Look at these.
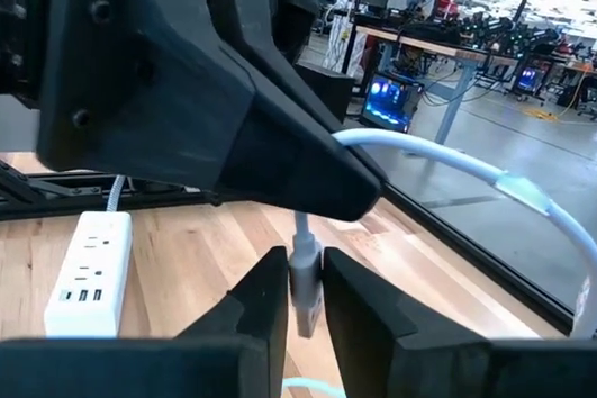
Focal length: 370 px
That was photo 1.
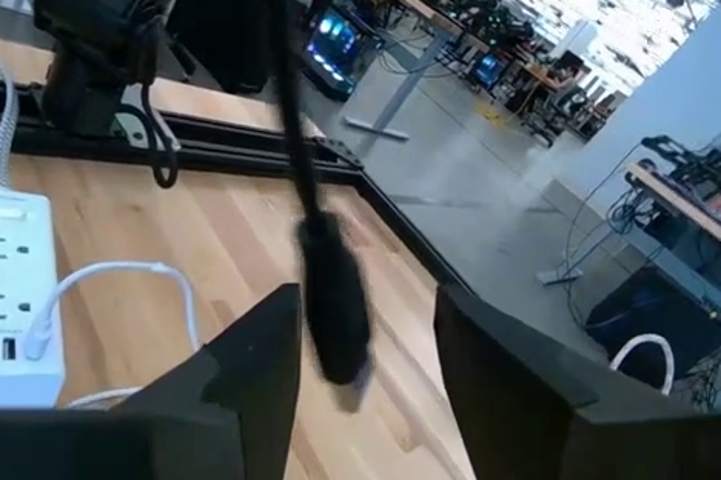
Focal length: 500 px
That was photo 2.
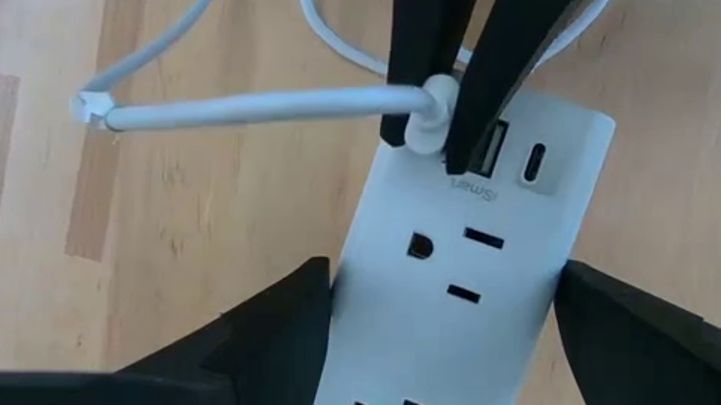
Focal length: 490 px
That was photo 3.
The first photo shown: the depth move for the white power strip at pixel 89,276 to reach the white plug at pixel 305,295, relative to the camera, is closer
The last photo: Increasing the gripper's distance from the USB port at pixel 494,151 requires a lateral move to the left.
